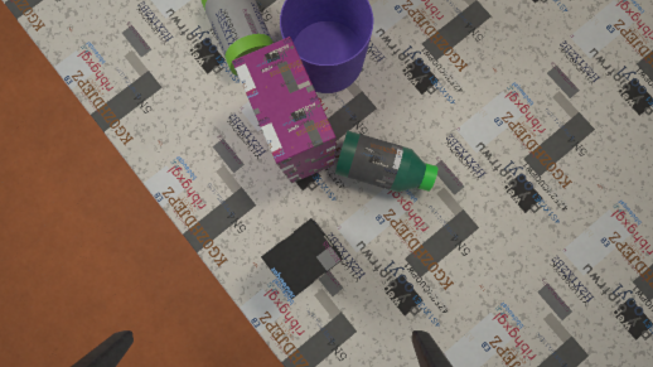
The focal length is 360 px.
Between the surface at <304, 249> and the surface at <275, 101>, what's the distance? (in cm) 13.0
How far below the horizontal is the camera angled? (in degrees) 82
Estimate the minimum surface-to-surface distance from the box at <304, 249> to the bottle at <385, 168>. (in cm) 5.8
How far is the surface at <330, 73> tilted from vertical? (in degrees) 1
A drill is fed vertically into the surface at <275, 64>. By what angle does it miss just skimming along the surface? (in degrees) 90
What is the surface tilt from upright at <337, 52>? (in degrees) 90
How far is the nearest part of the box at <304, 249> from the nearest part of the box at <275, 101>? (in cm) 5.4
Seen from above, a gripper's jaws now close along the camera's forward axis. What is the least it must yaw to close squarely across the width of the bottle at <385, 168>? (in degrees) 17
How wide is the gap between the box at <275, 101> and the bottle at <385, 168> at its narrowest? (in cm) 0.5
